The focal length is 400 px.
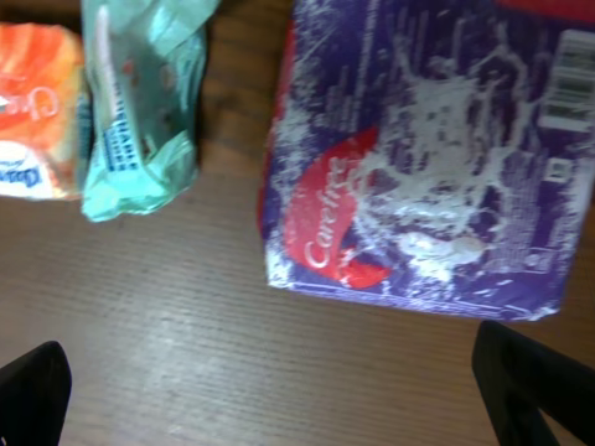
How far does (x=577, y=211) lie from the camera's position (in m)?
0.16

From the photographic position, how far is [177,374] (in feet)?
0.69

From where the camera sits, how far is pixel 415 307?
0.540ft

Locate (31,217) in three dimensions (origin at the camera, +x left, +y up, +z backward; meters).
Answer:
(0.133, 0.003, -0.189)

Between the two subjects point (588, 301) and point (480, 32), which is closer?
point (480, 32)

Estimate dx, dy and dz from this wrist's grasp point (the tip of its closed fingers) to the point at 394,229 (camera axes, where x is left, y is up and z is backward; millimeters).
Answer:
(-44, 32, -53)

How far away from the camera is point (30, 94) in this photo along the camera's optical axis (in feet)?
0.51

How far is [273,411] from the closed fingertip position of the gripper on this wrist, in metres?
0.14

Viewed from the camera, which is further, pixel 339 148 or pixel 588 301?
pixel 588 301

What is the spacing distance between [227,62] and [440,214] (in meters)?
0.12

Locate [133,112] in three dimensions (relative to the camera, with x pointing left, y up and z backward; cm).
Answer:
(6.1, 4.2, -14.5)

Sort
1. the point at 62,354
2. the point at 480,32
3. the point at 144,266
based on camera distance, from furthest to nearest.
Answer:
the point at 144,266 > the point at 480,32 > the point at 62,354

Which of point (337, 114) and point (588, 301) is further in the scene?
point (588, 301)

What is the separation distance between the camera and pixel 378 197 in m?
0.14

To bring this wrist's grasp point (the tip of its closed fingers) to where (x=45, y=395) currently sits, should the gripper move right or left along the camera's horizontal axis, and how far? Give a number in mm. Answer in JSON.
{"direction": "left", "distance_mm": 43}

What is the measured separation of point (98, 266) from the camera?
0.20 m

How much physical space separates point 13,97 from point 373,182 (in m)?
0.15

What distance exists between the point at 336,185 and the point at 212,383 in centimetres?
13.4

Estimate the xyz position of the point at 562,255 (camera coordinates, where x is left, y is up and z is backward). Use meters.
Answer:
(-0.099, -0.012, -0.161)

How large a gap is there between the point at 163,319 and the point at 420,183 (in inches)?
5.65

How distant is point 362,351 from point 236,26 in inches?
6.85

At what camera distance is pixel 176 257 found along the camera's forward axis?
0.20 metres

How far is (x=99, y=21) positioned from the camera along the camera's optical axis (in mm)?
138

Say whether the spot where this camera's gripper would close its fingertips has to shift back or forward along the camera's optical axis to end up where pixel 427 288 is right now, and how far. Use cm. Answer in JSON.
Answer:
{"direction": "forward", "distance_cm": 6.2}

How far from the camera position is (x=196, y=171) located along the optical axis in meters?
0.19

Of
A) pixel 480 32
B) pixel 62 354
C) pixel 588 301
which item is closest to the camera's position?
pixel 62 354

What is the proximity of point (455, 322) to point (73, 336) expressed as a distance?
201 millimetres
